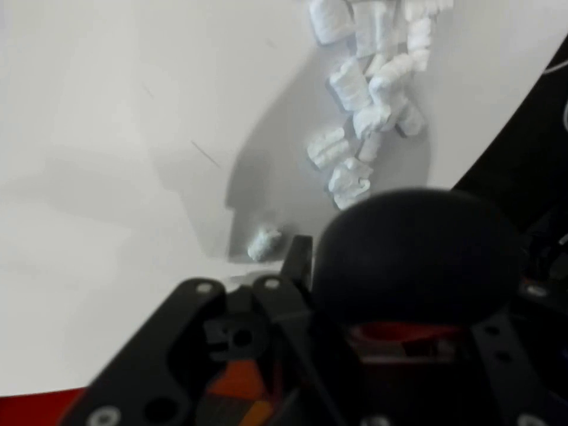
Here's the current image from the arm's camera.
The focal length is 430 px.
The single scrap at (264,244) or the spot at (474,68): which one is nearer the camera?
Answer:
The spot at (474,68)
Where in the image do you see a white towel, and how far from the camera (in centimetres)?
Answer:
White towel not visible
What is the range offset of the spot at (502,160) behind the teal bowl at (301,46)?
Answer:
Not in frame
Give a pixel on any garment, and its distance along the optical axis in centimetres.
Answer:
No garment in this image
